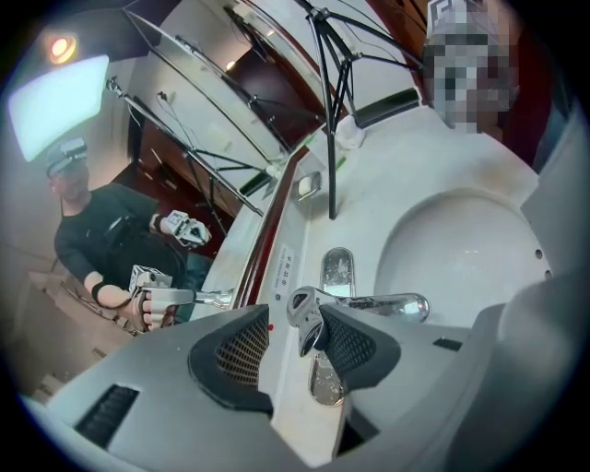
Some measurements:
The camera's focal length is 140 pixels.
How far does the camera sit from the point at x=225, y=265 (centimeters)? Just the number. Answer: 57.0
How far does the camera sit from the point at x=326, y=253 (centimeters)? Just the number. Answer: 28.9
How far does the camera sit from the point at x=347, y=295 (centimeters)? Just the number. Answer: 21.2
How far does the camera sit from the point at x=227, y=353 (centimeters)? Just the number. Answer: 5.8
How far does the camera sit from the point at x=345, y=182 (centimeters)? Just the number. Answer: 39.7
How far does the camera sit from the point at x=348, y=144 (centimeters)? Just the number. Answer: 47.7
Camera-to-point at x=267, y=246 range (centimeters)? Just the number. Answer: 24.4
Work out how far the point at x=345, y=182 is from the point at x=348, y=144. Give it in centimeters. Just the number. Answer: 22.4
